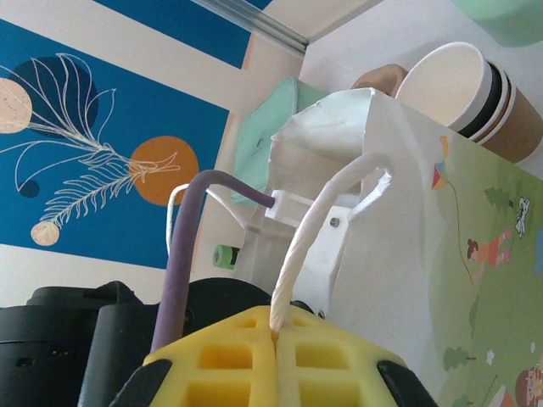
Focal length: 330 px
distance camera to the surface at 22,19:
0.628 metres
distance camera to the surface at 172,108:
0.766 metres
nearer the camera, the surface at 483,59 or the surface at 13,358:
the surface at 13,358
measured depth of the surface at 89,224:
0.707 metres
